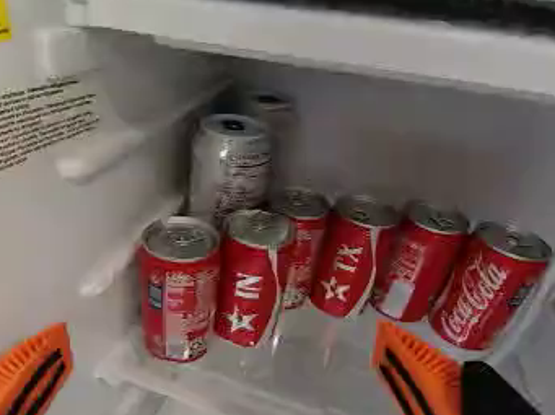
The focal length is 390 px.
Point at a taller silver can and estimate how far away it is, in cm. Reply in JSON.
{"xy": [230, 142], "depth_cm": 29.1}
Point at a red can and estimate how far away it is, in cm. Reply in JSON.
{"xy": [502, 264], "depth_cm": 29.1}
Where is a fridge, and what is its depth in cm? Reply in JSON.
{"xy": [526, 77], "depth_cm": 13.1}
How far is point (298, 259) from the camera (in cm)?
32.1
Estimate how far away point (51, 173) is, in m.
0.195
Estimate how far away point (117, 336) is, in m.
0.305
